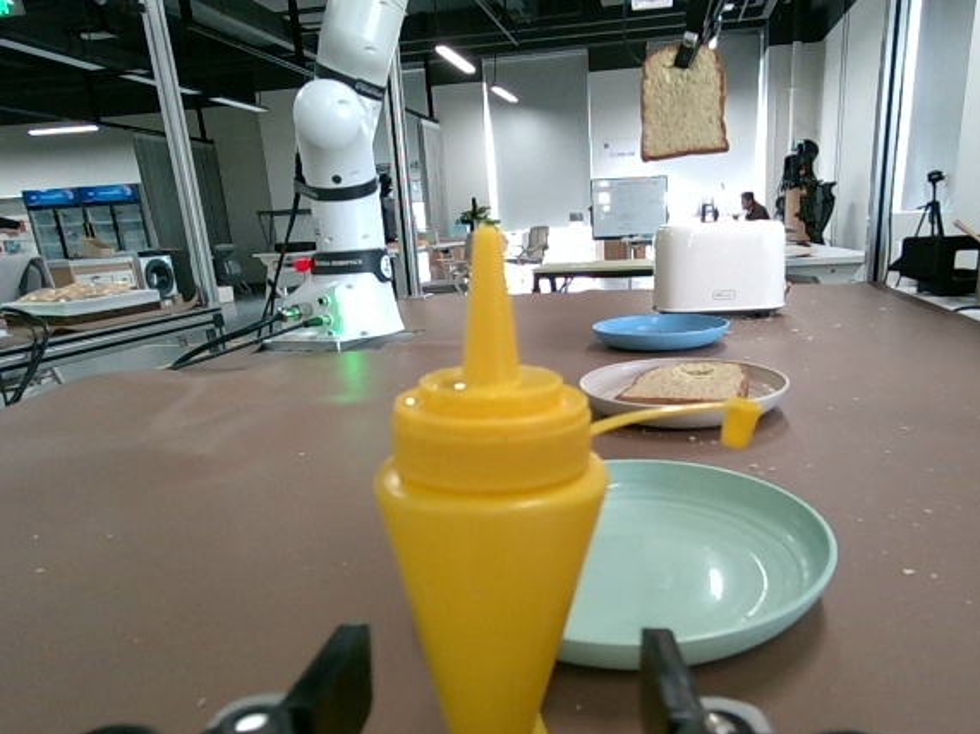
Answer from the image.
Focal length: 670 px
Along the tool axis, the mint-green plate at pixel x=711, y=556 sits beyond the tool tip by 7 in.
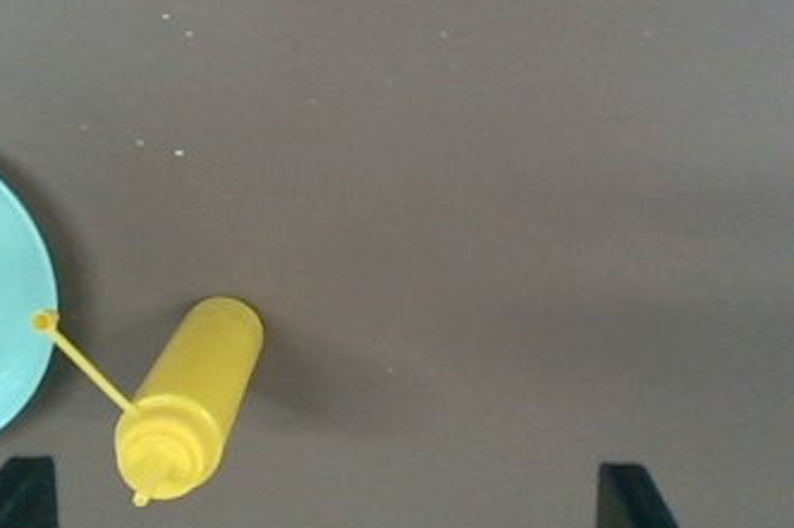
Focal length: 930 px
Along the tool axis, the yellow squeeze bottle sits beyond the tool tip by 9 in.
